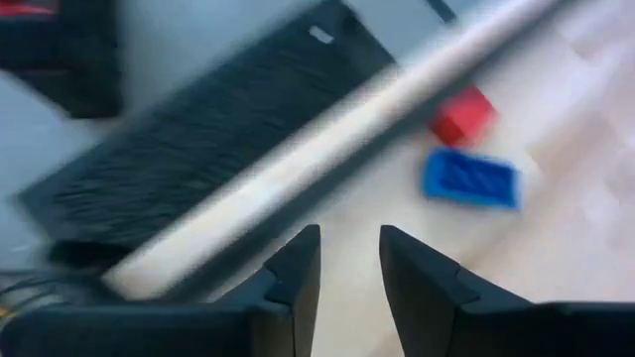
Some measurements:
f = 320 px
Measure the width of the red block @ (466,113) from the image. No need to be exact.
4 centimeters
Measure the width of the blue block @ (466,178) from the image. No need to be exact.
3 centimeters
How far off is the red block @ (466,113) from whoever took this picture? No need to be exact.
24 centimeters
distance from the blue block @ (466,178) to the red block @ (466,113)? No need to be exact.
5 centimeters
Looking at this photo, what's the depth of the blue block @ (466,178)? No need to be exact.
22 centimeters
